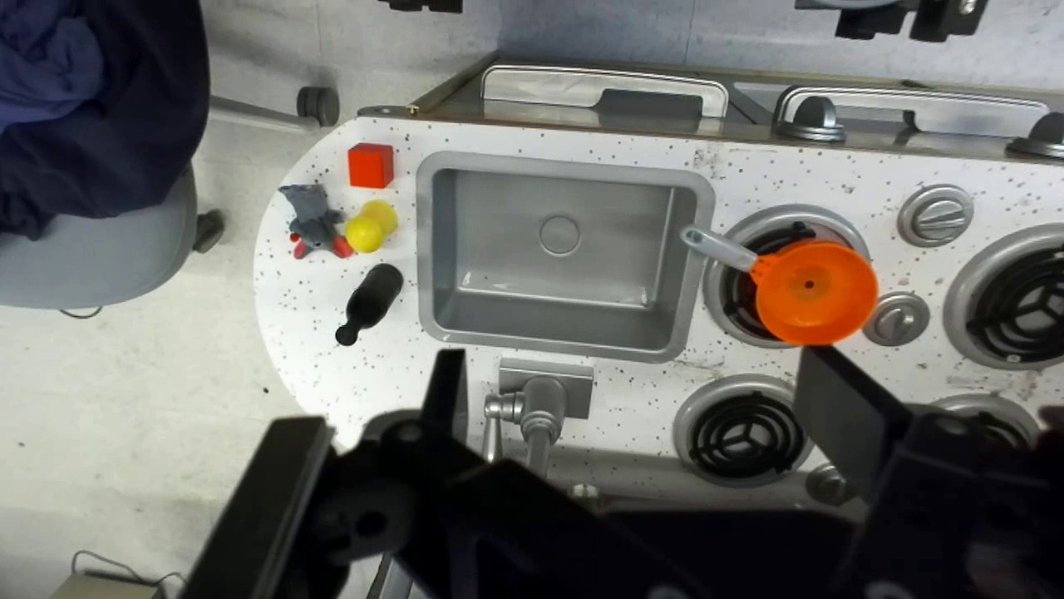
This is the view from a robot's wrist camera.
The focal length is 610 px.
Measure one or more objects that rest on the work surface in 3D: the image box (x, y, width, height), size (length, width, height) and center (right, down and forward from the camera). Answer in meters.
1. red cube: [347, 143, 47, 46]; [0.033, 0.031, 0.028]; [-0.130, -0.114, 0.502] m
2. black bottle: [335, 264, 68, 82]; [0.026, 0.026, 0.105]; [-0.134, -0.002, 0.514] m
3. yellow toy cup: [345, 200, 52, 53]; [0.031, 0.029, 0.048]; [-0.134, -0.064, 0.516] m

